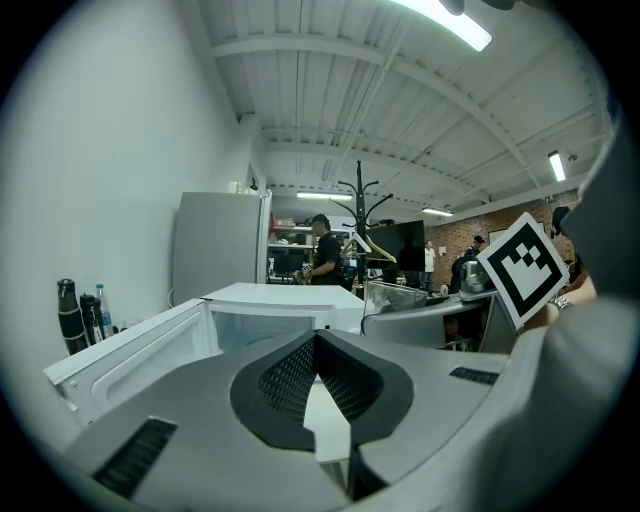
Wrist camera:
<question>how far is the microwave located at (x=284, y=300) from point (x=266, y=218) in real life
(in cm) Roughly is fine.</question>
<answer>Straight line: 56 centimetres.</answer>
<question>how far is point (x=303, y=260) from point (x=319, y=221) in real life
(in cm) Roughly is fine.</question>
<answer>Straight line: 189 centimetres.</answer>
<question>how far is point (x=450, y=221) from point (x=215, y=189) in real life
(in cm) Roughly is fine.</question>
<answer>Straight line: 585 centimetres.</answer>
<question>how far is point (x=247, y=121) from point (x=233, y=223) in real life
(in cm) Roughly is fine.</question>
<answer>Straight line: 157 centimetres.</answer>
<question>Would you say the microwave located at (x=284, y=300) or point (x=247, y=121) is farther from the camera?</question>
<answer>Point (x=247, y=121), by depth.</answer>
